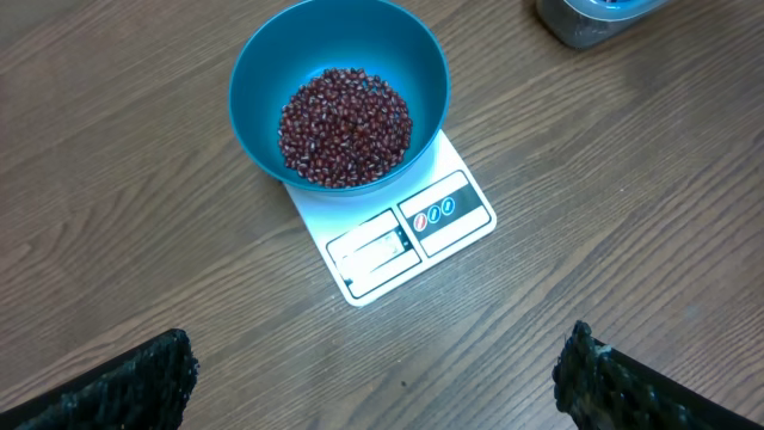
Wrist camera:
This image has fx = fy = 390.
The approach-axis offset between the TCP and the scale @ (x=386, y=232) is 230 millimetres.
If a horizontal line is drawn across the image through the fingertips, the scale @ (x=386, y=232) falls above it.
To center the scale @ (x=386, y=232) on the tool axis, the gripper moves 2 millimetres to the right and 91 millimetres down.
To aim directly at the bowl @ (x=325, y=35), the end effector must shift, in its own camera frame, up.
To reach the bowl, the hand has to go left.
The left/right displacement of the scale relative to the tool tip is 2 millimetres to the right.
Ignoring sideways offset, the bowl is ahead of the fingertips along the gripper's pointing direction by 298 millimetres.
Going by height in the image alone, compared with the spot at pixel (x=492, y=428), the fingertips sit higher.
